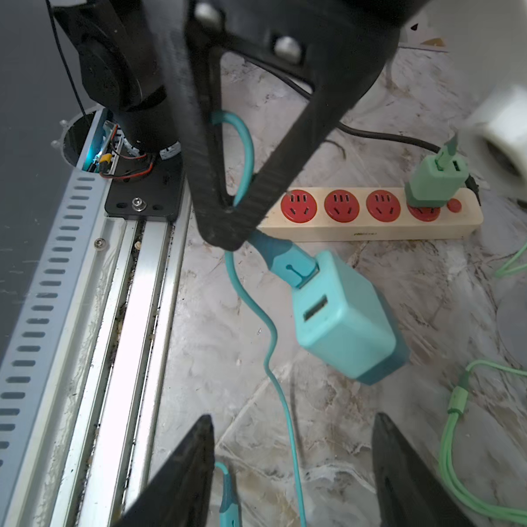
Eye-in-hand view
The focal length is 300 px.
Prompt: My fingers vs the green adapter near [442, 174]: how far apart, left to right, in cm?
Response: 13.3 centimeters right

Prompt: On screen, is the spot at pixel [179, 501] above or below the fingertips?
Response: Below

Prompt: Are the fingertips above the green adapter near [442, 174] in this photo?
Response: No

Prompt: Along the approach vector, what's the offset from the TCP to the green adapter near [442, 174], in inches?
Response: Roughly 8.4 inches

